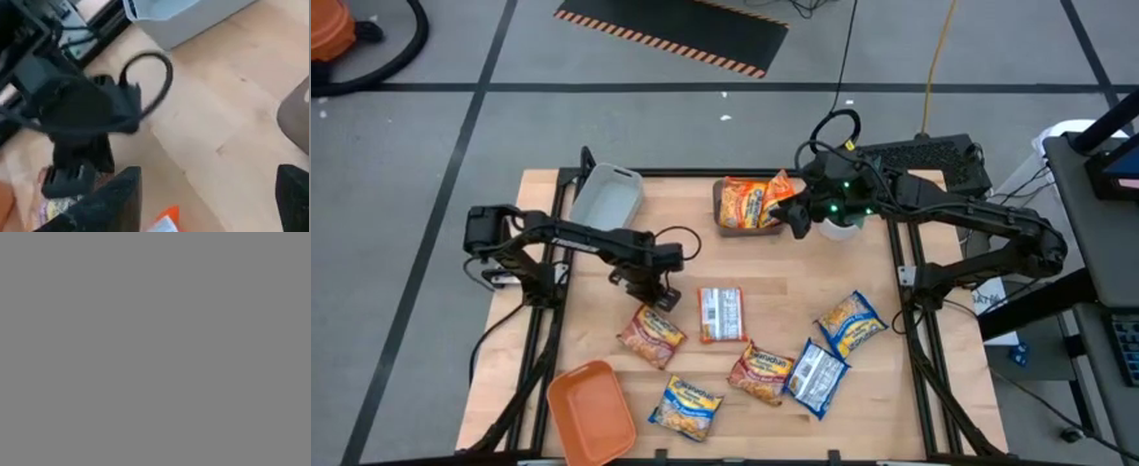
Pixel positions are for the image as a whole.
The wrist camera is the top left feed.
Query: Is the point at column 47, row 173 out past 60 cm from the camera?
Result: No
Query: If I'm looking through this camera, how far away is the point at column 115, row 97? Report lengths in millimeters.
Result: 397 mm
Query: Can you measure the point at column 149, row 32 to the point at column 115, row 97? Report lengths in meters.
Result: 0.172 m
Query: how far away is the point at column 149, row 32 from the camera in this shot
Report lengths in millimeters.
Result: 534 mm
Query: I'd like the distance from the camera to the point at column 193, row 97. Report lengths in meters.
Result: 0.499 m
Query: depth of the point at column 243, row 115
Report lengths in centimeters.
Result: 44.4 cm
